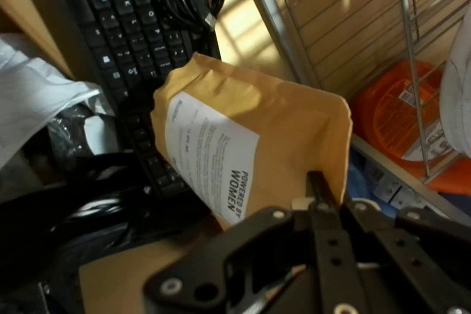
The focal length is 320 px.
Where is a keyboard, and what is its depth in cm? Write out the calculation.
Pixel: (134, 46)
Endpoints: (107, 97), (214, 33)
Apparent size = √((214 - 107)² + (97 - 33)²) = 125 px
True size ≈ 14.5 cm
Depth = focal length · true size / apparent size = 320 · 14.5 / 125 = 37.1 cm
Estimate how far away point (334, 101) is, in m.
0.159
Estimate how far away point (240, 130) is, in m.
0.197
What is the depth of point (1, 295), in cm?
39.0
